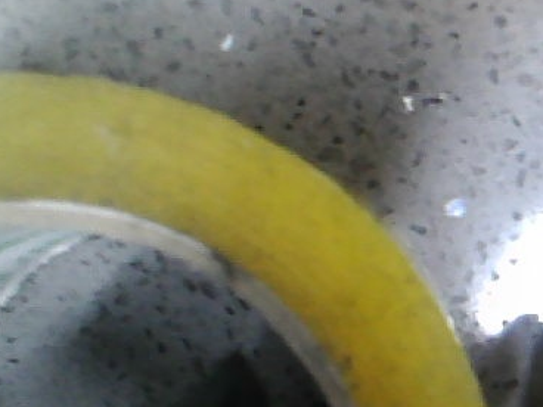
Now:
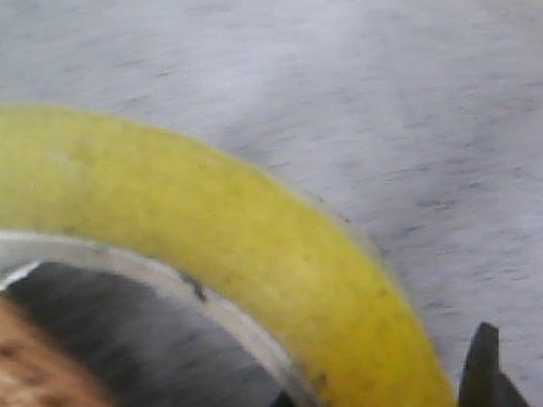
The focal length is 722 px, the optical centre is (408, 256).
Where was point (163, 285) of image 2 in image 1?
moved
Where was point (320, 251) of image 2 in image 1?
moved
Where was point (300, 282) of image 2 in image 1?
moved
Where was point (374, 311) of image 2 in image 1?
moved
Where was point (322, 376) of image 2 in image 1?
moved
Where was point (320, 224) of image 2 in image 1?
moved
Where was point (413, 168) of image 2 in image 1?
out of view
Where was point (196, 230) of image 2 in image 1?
moved
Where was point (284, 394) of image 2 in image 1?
on the gripper
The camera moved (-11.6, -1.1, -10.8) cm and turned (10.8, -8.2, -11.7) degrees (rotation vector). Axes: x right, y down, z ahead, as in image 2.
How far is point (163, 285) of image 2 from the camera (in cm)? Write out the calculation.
In image 1: it moved, so can't triangulate
Estimated depth ≈ 8.7 cm
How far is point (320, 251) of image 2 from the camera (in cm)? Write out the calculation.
In image 1: it moved, so can't triangulate
Estimated depth ≈ 9.1 cm
